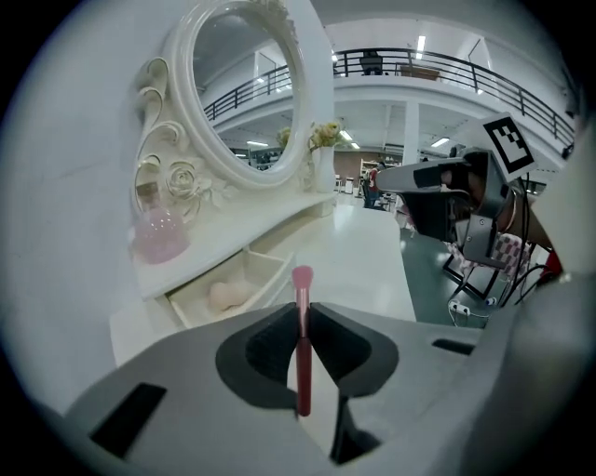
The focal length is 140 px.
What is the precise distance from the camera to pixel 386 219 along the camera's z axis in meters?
0.571

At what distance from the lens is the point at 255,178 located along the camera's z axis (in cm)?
34.3

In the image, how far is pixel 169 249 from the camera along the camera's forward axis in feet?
0.496

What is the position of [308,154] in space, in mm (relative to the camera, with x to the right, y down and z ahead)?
(41, -357, 566)

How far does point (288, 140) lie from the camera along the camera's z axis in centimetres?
51.7

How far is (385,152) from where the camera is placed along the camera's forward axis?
12.890 ft

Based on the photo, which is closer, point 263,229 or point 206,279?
point 206,279

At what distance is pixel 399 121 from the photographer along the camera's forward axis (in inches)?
107.78

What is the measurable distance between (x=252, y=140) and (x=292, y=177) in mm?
4287

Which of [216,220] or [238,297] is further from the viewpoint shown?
[216,220]

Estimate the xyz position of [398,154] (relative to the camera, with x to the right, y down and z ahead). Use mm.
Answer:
(3337, -2749, 3790)

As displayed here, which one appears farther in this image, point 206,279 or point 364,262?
point 364,262

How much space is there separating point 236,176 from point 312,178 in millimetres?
401

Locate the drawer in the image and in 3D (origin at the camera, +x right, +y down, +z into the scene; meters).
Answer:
(191, 298), at (-0.147, 0.086, 0.154)

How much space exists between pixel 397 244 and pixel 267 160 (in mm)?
4034

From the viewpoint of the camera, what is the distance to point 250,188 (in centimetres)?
34.7

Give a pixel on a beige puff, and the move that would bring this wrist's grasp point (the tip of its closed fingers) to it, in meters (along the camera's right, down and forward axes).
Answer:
(226, 295), offset (-0.110, 0.031, 0.066)

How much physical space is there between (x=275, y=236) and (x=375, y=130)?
5.183 meters

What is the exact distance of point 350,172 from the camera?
443.7 centimetres

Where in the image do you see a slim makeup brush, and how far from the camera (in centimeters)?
(304, 345), 9.4 centimeters
